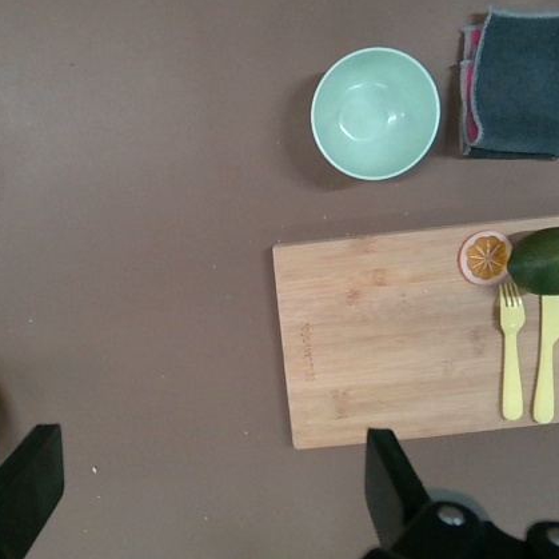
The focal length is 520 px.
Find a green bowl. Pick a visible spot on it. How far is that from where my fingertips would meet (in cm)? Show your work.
Where the fingertips would meet: pixel (218, 440), depth ≈ 16.4 cm
Green bowl: pixel (375, 104), depth ≈ 51.5 cm
Ahead = object depth − fingertip depth = 51.5 − 16.4 = 35.1 cm
Right of the fingertips ≈ 13.3 cm
Down from the fingertips ≈ -20.8 cm
Straight-line distance = √(ahead² + right² + down²) = √(35.1² + 13.3² + (-20.8)²) = 42.9 cm
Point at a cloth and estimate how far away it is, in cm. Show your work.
Position in the image: (520, 64)
Opposite edges: (518, 157), (523, 13)
Size in pixels = √((523 − 518)² + (157 − 13)²) = 144 px
Physical size ≈ 13.8 cm
Depth = focal length × physical size ÷ size in pixels = 520 × 13.8 ÷ 144 = 49.8 cm
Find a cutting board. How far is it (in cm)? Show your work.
Position in the image: (392, 340)
Opposite edges: (427, 229), (448, 434)
Size in pixels = √((448 − 427)² + (434 − 229)²) = 206 px
Physical size ≈ 23.6 cm
Depth = focal length × physical size ÷ size in pixels = 520 × 23.6 ÷ 206 = 59.6 cm
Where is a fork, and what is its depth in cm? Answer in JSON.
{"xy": [511, 311], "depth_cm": 54.5}
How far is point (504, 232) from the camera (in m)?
0.54
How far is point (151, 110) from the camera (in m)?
0.53
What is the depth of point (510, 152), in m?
0.51
